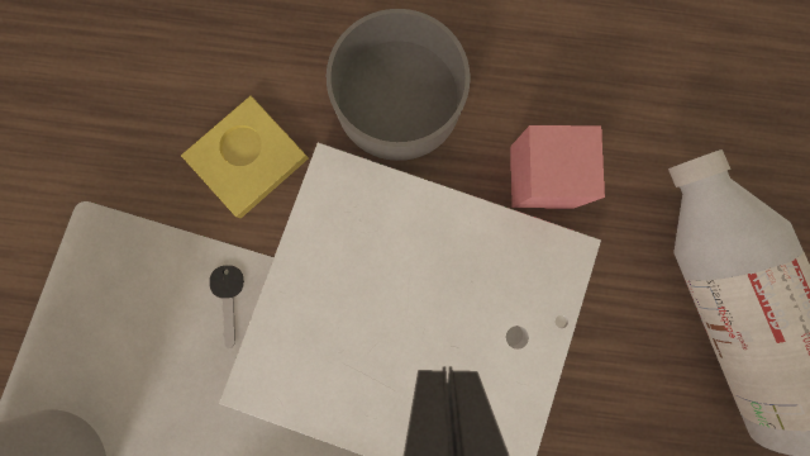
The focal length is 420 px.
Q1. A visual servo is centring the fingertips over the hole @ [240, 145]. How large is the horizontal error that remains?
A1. approx. 16.7 centimetres

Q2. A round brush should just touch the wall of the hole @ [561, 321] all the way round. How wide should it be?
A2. approx. 0.8 centimetres

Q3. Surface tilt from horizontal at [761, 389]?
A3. approx. 65°

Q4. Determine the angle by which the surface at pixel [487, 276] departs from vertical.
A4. approx. 90°

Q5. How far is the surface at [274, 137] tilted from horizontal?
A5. approx. 0°

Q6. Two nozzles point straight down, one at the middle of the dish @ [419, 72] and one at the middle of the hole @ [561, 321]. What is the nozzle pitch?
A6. approx. 18.7 centimetres

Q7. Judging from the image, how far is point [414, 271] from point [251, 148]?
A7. approx. 14.2 centimetres

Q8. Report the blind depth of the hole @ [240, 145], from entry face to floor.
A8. approx. 0.5 centimetres

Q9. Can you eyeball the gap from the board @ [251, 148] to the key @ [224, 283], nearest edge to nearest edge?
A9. approx. 3.3 centimetres

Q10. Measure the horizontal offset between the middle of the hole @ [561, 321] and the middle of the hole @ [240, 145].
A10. approx. 24.3 centimetres

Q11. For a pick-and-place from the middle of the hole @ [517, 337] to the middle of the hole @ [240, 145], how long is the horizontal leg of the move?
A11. approx. 22.4 centimetres

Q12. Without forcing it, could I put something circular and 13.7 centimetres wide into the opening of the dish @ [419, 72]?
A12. nope

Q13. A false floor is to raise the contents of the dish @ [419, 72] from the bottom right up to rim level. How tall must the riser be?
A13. approx. 3.2 centimetres

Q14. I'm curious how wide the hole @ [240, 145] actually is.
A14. approx. 2.9 centimetres

